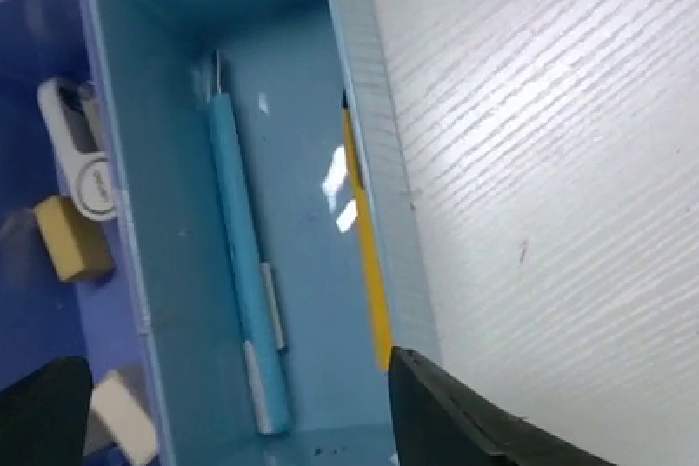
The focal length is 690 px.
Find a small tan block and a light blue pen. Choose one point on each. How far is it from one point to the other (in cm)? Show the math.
Small tan block: at (72, 237), depth ≈ 26.6 cm
Light blue pen: at (249, 272), depth ≈ 25.4 cm
Gap across the image ≈ 7.0 cm
Depth gap = 26.6 - 25.4 = 1.2 cm
Straight-line distance = √(gap across the image² + depth gap²) = √(7.0² + 1.2²) = 7.1 cm
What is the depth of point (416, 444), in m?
0.127
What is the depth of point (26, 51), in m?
0.255
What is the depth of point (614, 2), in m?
0.219
